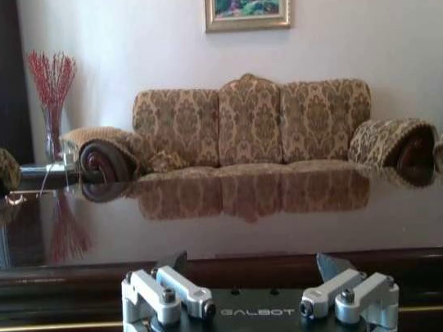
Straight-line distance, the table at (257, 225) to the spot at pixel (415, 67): 263 cm.
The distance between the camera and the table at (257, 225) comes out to 64 cm.
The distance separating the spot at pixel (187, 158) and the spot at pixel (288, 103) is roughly 93 cm.
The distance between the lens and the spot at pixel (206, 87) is 261 cm.
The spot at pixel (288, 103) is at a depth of 225 cm.
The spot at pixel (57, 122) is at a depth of 258 cm.
